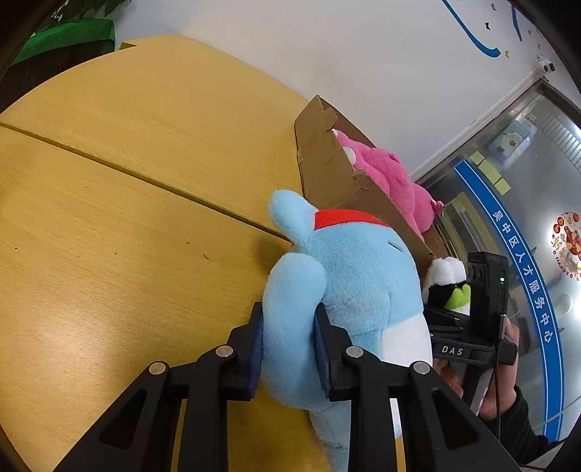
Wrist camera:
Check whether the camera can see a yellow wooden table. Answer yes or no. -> yes
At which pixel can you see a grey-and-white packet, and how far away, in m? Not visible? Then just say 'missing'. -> missing
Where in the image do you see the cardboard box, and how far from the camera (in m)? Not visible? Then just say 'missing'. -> (x=338, y=171), 0.22 meters
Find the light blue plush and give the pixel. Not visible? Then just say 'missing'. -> (x=356, y=276)
